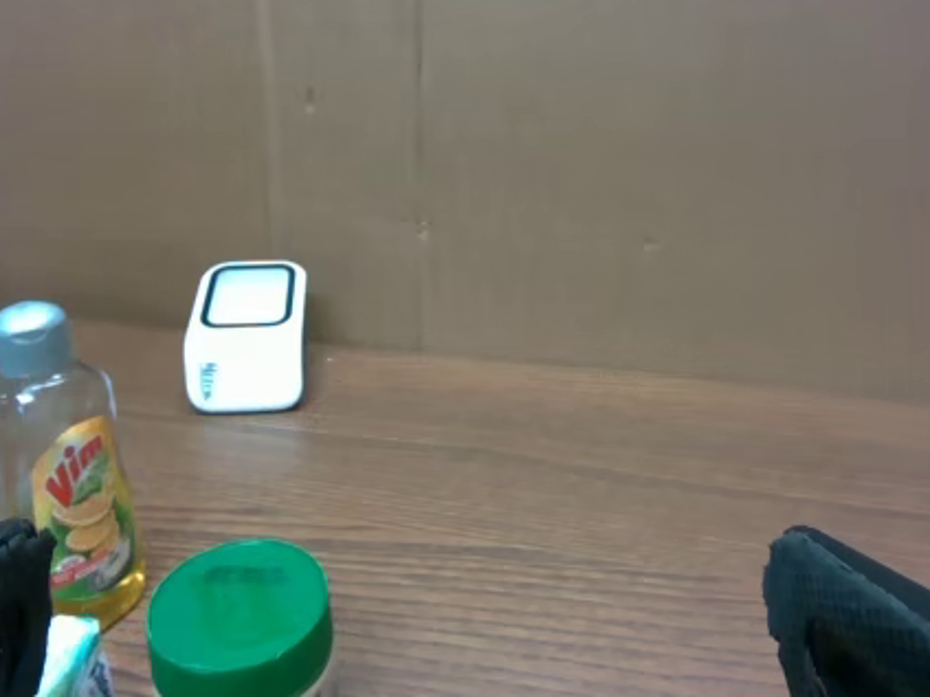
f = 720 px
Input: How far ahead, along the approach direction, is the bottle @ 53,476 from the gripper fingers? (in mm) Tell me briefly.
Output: 181 millimetres or so.
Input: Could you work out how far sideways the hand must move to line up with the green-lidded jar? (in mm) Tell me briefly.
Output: Approximately 68 millimetres to the left.
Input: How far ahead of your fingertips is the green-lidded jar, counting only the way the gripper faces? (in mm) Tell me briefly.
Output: Roughly 116 millimetres ahead of the tips.
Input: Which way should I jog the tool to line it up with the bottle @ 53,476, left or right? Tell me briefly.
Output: Left, judging by the image.
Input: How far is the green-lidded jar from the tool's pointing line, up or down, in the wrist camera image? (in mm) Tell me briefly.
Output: Estimate: 137 millimetres down.
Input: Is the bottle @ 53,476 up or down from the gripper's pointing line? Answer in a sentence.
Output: It's down.
